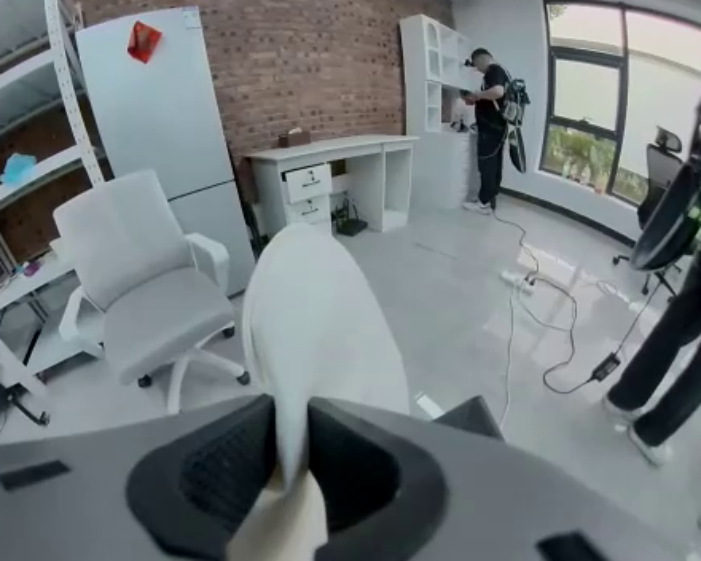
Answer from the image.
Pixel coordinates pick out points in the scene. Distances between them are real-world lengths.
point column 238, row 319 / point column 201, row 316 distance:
54.0 centimeters.
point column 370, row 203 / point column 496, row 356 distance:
139.6 centimeters.
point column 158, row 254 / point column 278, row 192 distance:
76.6 centimeters.
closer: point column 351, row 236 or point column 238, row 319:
Point column 238, row 319.
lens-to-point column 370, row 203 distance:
191.5 centimeters.
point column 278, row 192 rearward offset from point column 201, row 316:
64.9 centimeters.
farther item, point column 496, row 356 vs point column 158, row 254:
Point column 496, row 356.
